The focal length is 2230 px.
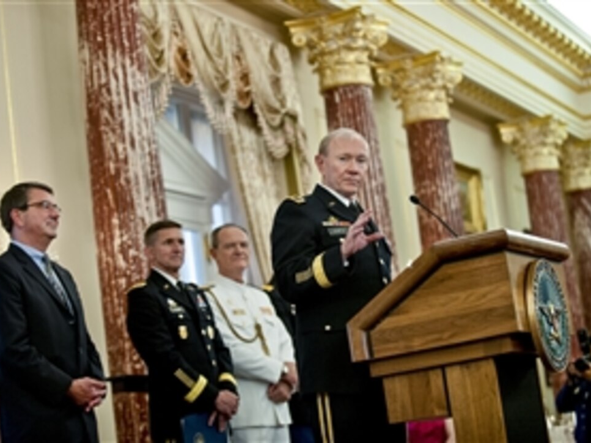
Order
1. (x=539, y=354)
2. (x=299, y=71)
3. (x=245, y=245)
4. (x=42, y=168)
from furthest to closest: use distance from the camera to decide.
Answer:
(x=299, y=71) > (x=42, y=168) > (x=245, y=245) > (x=539, y=354)

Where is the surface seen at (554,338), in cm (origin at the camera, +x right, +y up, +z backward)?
(83, -37, -718)

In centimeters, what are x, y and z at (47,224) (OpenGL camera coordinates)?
(-98, -1, -887)

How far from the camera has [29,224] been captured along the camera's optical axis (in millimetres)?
8851

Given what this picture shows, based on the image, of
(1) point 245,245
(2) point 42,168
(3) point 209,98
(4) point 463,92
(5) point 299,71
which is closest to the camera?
(1) point 245,245

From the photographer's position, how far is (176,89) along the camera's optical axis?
1864 centimetres

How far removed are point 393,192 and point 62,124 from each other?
10110mm

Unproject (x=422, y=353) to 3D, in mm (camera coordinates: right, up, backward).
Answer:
(403, -420, -7114)

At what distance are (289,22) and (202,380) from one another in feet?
34.4

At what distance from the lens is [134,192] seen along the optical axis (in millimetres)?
13454

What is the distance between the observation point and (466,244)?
6.93 metres

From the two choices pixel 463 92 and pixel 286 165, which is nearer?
pixel 286 165

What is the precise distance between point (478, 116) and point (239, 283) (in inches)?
723

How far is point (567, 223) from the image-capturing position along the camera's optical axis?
3300 cm

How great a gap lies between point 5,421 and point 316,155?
60.0 inches

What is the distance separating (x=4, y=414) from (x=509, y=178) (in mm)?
23660

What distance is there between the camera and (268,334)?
1184 cm

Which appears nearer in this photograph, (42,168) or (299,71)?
(42,168)

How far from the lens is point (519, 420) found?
23.3 ft

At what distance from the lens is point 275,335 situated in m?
11.9

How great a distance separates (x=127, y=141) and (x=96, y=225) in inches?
22.1

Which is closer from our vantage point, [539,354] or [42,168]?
[539,354]

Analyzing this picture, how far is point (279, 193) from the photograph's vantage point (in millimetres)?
19897
